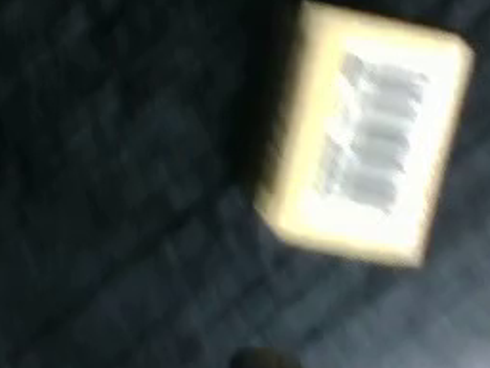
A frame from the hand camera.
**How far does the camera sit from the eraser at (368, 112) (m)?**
0.170 m

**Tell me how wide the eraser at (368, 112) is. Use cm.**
2.6 cm

